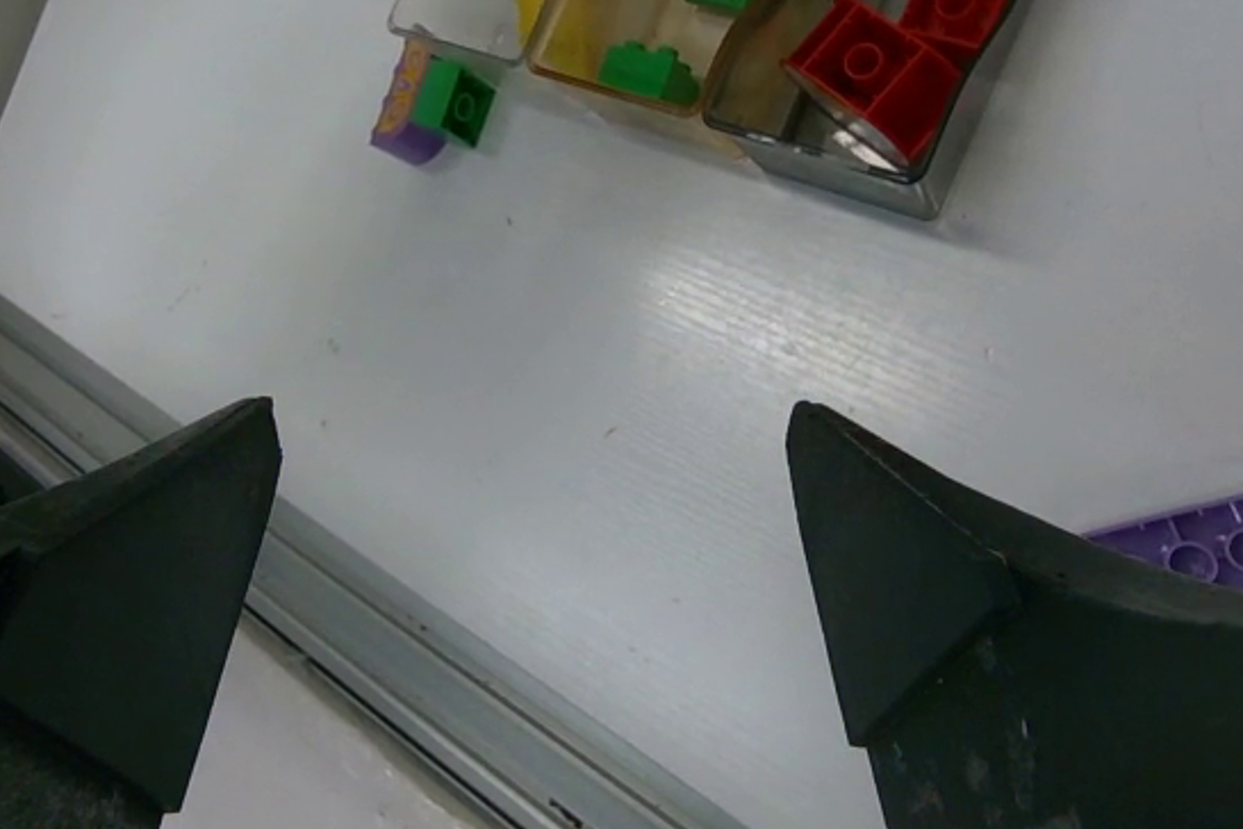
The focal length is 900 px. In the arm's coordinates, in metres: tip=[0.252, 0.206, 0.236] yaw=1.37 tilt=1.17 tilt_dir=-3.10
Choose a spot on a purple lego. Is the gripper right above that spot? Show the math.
Purple lego: pixel (1219, 543)
Going straight down, the gripper lands at: (836, 479)
Offset right in the image ≈ 0.114 m
Offset up in the image ≈ -0.022 m
Image right, in the arm's axes = (cos(yaw), sin(yaw)) = (cos(1.37), sin(1.37)) = (0.199, 0.980)
Image up, in the arm's axes = (-sin(yaw), cos(yaw)) = (-0.980, 0.199)
Move = offset right × image right + offset up × image up = 0.114 × (0.199, 0.980) + (-0.022) × (-0.980, 0.199) = (0.044, 0.107) m
Goal = tip + move = (0.252, 0.206) + (0.044, 0.107) = (0.296, 0.313) m
Length of the move = √(0.044² + 0.107²) = 0.116 m
Lined up (within 0.02 m)? 0.116 ≥ 0.02, so no
